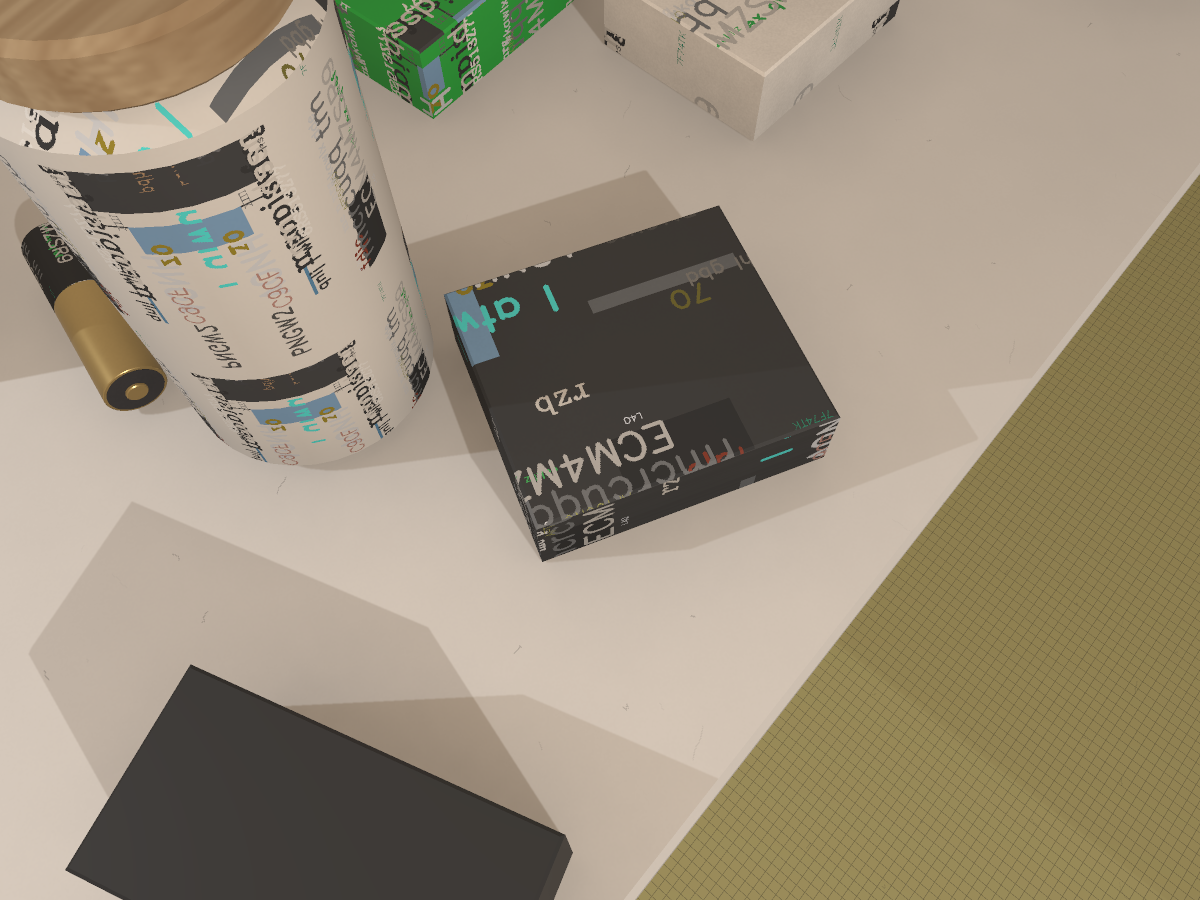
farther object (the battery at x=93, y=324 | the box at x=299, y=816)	The battery
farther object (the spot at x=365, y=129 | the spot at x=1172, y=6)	The spot at x=1172, y=6
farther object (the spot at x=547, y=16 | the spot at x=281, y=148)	The spot at x=547, y=16
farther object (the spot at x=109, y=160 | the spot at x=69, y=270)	The spot at x=69, y=270
